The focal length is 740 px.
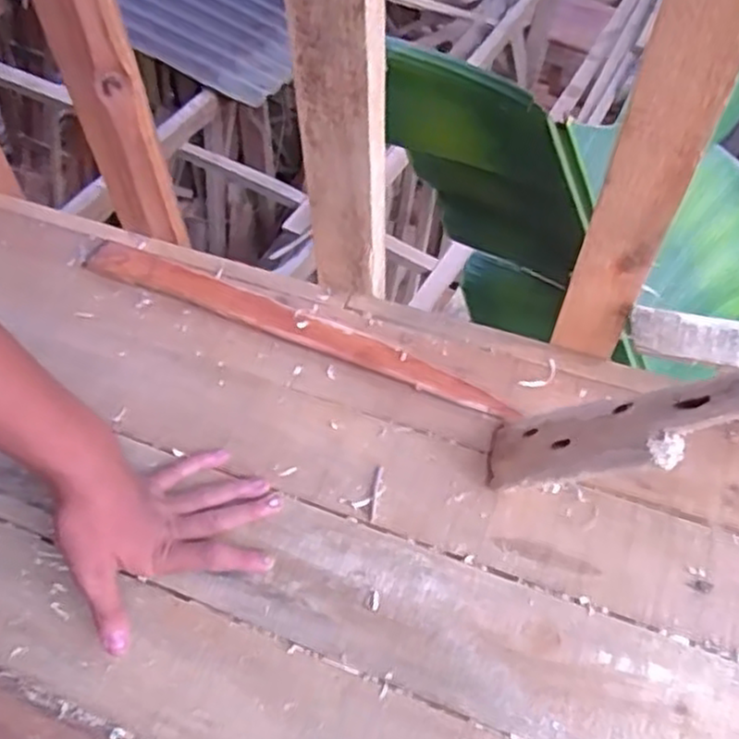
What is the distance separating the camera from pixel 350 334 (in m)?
0.603

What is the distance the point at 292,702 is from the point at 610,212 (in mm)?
368

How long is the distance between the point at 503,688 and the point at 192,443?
28.5 cm

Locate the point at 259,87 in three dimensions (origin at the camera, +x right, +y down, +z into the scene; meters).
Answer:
(-0.314, -0.805, 2.098)

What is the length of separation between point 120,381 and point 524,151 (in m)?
0.464

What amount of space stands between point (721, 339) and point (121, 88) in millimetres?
475

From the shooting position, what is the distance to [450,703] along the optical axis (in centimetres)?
45.5

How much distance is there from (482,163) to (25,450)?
59.5cm

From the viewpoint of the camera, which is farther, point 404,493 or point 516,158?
point 516,158

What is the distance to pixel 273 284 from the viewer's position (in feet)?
2.137

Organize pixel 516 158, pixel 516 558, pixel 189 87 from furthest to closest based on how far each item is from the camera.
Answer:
pixel 189 87, pixel 516 158, pixel 516 558

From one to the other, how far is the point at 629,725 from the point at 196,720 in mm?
261

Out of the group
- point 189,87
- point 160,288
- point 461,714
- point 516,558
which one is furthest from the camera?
point 189,87

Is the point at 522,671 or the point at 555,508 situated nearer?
the point at 522,671

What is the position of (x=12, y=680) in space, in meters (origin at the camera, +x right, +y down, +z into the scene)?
(-0.234, 0.203, 0.481)

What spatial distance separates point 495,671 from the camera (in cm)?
46.2

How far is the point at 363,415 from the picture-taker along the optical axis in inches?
22.60

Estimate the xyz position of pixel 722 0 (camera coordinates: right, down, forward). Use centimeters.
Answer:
(16.6, -17.4, 34.7)

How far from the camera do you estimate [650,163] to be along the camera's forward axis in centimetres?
42.9

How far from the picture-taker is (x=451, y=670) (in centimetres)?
46.5

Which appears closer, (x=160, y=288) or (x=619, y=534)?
(x=619, y=534)

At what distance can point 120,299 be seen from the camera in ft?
2.163

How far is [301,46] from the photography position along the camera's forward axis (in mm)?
461
